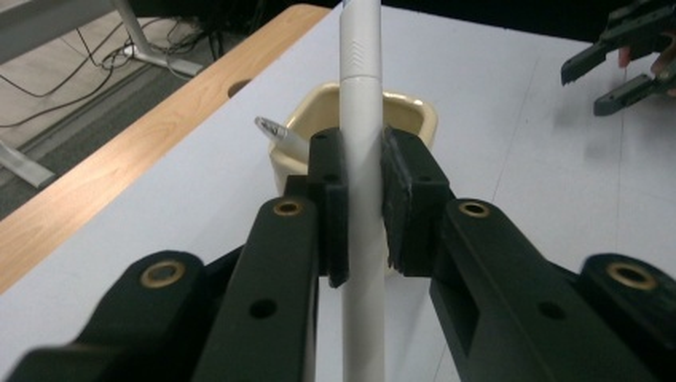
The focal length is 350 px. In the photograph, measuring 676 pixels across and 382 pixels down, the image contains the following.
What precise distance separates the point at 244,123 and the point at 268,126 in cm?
21.3

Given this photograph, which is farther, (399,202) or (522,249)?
(399,202)

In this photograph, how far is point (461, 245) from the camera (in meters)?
0.071

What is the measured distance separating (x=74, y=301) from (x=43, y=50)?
7.060 feet

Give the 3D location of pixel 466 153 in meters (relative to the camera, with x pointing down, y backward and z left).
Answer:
(-0.036, -0.327, -0.121)

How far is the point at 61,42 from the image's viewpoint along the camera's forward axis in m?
1.806

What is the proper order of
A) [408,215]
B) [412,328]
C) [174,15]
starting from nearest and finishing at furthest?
[408,215], [412,328], [174,15]

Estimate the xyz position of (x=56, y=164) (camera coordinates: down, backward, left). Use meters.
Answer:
(-0.095, -1.222, 1.003)

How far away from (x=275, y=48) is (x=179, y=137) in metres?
0.208

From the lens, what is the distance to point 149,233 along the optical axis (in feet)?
0.935

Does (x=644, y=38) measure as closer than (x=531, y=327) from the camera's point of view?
No

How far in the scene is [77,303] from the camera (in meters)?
0.249

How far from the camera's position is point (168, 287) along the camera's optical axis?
61 mm

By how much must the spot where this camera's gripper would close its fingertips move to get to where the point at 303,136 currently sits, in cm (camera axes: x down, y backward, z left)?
(-2.9, -10.4, 2.6)

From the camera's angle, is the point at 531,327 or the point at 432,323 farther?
the point at 432,323

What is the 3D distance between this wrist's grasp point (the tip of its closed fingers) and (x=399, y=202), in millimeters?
23

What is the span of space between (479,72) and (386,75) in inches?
4.36

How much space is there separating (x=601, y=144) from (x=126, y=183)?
46.6 cm

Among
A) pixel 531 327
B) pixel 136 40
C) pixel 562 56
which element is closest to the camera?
pixel 531 327

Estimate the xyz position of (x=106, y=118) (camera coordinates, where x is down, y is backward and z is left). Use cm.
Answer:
(-29.2, -137.9, 93.2)

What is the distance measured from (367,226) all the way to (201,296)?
1.97 inches

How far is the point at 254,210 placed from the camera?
11.58 inches

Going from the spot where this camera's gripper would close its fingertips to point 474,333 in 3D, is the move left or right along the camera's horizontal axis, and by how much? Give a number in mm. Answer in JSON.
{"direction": "right", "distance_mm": 24}

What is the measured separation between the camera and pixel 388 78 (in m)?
0.407

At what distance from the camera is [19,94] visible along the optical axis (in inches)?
59.33

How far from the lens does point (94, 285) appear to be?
25.8 centimetres

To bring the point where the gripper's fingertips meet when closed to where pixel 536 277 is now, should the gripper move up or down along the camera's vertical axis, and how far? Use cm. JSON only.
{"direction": "down", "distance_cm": 2.0}
